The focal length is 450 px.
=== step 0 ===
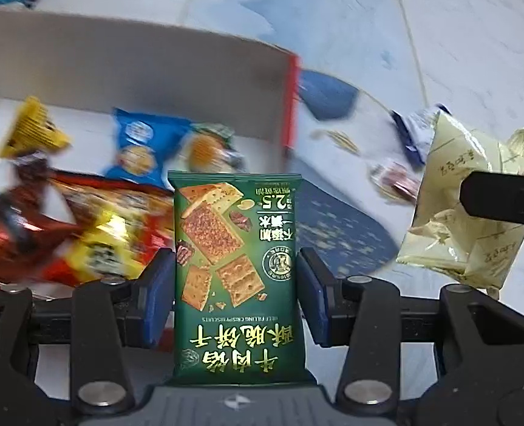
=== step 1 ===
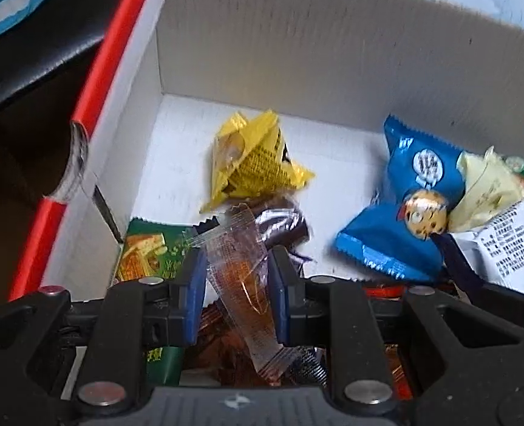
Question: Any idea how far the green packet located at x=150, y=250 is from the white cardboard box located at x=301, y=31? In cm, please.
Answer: 13.1

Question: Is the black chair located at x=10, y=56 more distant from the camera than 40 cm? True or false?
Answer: True.

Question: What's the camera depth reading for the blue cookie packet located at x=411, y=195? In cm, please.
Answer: 22.6

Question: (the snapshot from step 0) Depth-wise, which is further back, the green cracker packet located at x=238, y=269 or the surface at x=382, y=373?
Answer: green cracker packet located at x=238, y=269

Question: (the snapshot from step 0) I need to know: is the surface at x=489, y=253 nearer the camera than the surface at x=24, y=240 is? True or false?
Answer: True.

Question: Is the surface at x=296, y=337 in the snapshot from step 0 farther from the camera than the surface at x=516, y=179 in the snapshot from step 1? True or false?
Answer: False.

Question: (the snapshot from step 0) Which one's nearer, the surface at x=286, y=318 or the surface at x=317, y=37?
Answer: surface at x=286, y=318

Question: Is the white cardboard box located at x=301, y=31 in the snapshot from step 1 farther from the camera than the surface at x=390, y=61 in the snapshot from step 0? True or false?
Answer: False.

